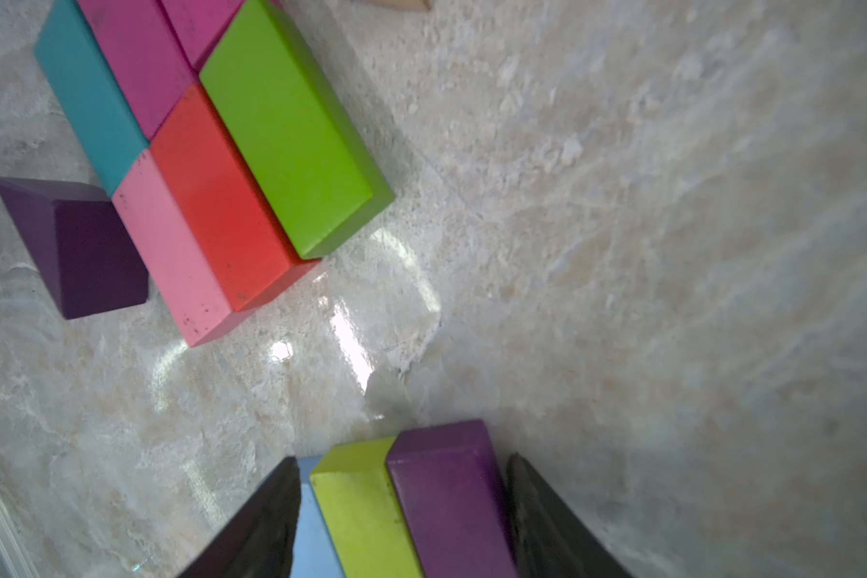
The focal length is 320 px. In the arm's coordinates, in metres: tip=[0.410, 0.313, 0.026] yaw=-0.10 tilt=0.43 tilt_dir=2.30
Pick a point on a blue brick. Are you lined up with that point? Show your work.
Blue brick: at (314, 545)
Going straight down, the gripper lands at: (410, 473)
Gap right in the image ≈ -0.034 m
Gap up in the image ≈ -0.035 m
Image right, in the arm's axes = (cos(yaw), sin(yaw)) = (cos(-0.10), sin(-0.10)) = (0.995, -0.100)
Image up, in the arm's axes = (-sin(yaw), cos(yaw)) = (0.100, 0.995)
Move = gap right * image right + gap up * image up = -0.034 * (0.995, -0.100) + (-0.035) * (0.100, 0.995) = (-0.037, -0.031) m
Goal = tip + move = (0.410, 0.313) + (-0.037, -0.031) = (0.373, 0.282) m
Distance to move = sqrt((-0.037)^2 + (-0.031)^2) = 0.048 m
Lined up (within 0.02 m)? 0.048 >= 0.02, so no
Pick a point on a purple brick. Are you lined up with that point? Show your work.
Purple brick: at (446, 500)
Going straight down, the gripper lands at: (410, 473)
Gap right in the image ≈ 0.011 m
Gap up in the image ≈ -0.004 m
Image right, in the arm's axes = (cos(yaw), sin(yaw)) = (cos(-0.10), sin(-0.10)) = (0.995, -0.100)
Image up, in the arm's axes = (-sin(yaw), cos(yaw)) = (0.100, 0.995)
Move = gap right * image right + gap up * image up = 0.011 * (0.995, -0.100) + (-0.004) * (0.100, 0.995) = (0.011, -0.005) m
Goal = tip + move = (0.410, 0.313) + (0.011, -0.005) = (0.421, 0.308) m
Distance to move = sqrt(0.011^2 + (-0.005)^2) = 0.012 m
Lined up (within 0.02 m)? 0.012 < 0.02, so yes
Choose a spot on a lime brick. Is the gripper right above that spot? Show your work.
Lime brick: at (361, 509)
Going straight down, the gripper lands at: (410, 473)
Gap right in the image ≈ -0.015 m
Gap up in the image ≈ -0.015 m
Image right, in the arm's axes = (cos(yaw), sin(yaw)) = (cos(-0.10), sin(-0.10)) = (0.995, -0.100)
Image up, in the arm's axes = (-sin(yaw), cos(yaw)) = (0.100, 0.995)
Move = gap right * image right + gap up * image up = -0.015 * (0.995, -0.100) + (-0.015) * (0.100, 0.995) = (-0.016, -0.013) m
Goal = tip + move = (0.410, 0.313) + (-0.016, -0.013) = (0.394, 0.300) m
Distance to move = sqrt((-0.016)^2 + (-0.013)^2) = 0.021 m
Lined up (within 0.02 m)? 0.021 >= 0.02, so no
